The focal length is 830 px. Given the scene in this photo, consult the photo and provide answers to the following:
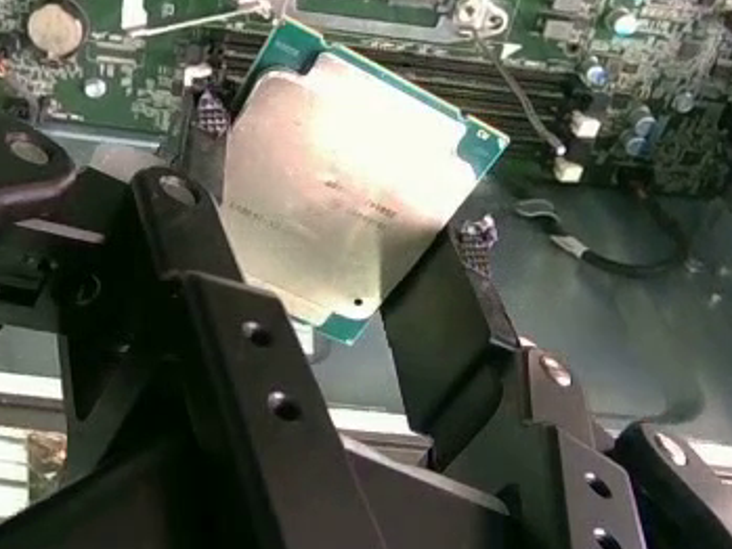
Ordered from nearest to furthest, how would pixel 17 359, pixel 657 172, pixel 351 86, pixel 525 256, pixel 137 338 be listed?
pixel 137 338 → pixel 351 86 → pixel 17 359 → pixel 525 256 → pixel 657 172

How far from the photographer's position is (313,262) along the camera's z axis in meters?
0.15

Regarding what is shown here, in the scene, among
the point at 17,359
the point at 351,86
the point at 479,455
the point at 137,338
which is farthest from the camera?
the point at 17,359

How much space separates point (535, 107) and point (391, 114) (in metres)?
0.20

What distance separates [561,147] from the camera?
32.8cm

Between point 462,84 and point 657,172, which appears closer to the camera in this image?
point 462,84

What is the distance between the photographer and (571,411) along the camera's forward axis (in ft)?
0.40

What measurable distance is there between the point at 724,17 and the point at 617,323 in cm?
12.2

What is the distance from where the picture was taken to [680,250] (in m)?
0.32

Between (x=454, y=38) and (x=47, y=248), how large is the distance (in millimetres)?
233

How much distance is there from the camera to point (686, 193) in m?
0.36

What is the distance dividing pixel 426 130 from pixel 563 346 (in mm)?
151

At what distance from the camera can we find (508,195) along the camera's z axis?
34.6 cm

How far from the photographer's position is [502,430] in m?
0.12

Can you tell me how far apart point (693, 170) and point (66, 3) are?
0.843ft

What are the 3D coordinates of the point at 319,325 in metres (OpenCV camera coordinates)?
(-0.009, 0.010, 0.164)

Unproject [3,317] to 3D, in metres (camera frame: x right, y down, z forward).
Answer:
(-0.048, 0.006, 0.106)

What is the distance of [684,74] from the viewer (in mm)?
329

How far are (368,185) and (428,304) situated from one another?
2.4cm

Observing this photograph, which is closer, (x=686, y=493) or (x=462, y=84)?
(x=686, y=493)

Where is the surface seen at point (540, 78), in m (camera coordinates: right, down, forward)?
(0.065, -0.074, 0.321)

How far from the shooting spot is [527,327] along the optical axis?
284 millimetres
